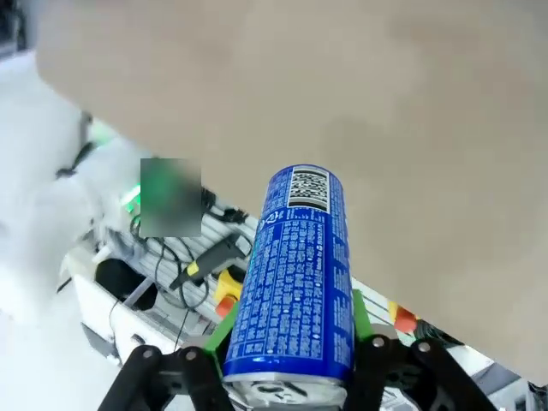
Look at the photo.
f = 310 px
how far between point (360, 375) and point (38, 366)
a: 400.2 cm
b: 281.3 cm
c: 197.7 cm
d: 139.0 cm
c
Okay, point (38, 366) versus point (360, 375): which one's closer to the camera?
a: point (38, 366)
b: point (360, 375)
b
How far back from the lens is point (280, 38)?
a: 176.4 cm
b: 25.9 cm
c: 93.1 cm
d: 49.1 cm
b
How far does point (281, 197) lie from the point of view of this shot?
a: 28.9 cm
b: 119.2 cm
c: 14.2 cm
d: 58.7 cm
c
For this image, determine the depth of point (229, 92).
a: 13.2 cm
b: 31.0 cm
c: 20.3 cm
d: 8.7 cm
b
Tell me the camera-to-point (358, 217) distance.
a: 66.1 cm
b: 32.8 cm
b
